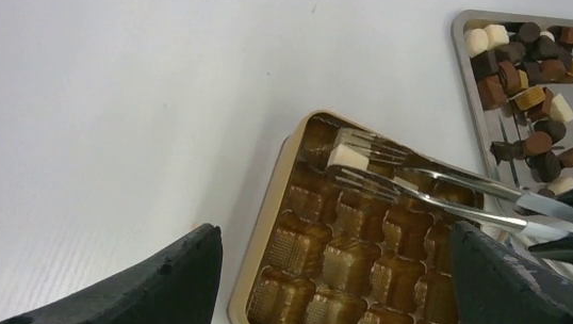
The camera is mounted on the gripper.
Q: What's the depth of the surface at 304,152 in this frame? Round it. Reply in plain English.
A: Roughly 37 cm from the viewpoint.
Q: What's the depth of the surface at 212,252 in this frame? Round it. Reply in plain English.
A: Roughly 14 cm from the viewpoint.
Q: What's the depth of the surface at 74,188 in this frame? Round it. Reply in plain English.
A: Roughly 35 cm from the viewpoint.
